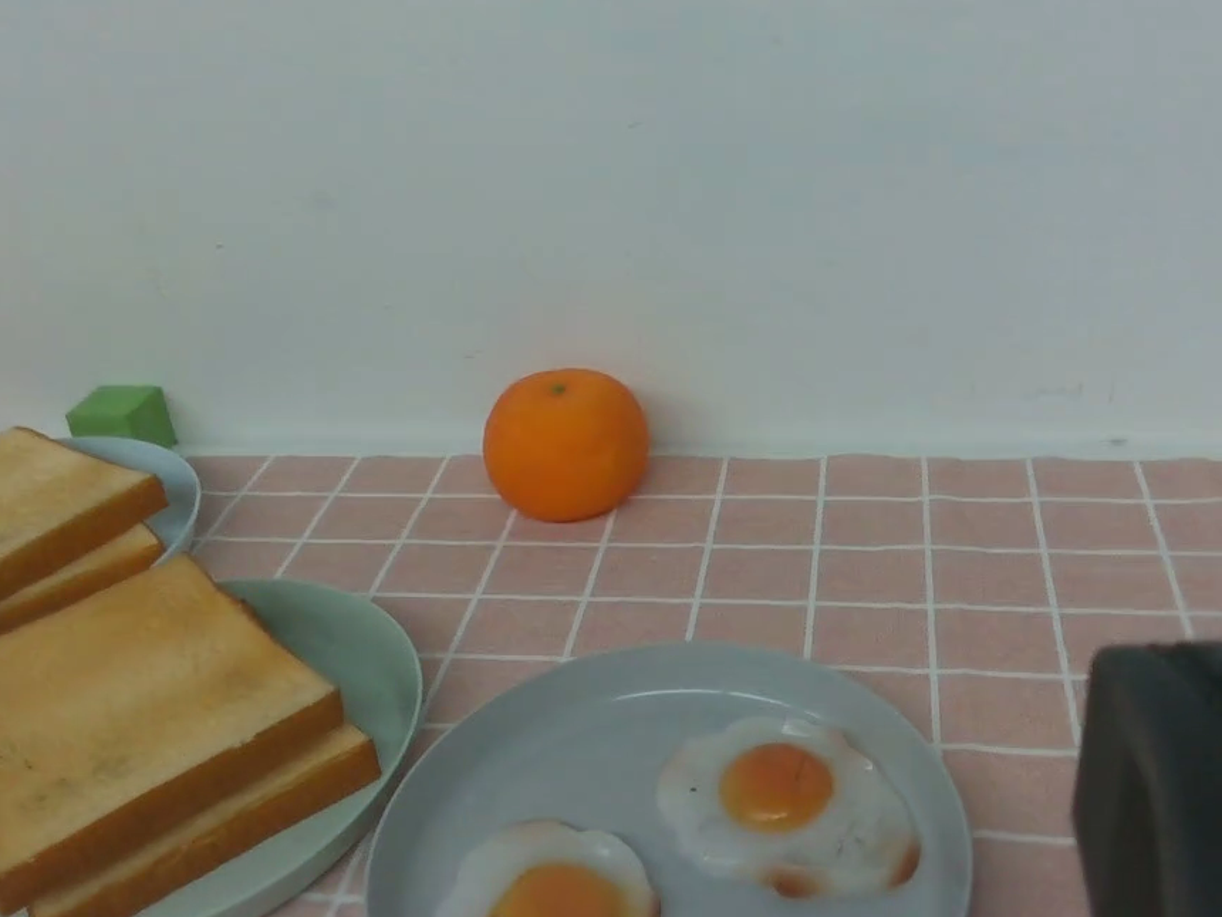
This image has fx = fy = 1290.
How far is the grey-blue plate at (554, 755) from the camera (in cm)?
42.8
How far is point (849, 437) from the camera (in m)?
0.631
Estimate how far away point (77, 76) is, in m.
0.592
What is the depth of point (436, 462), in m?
0.659
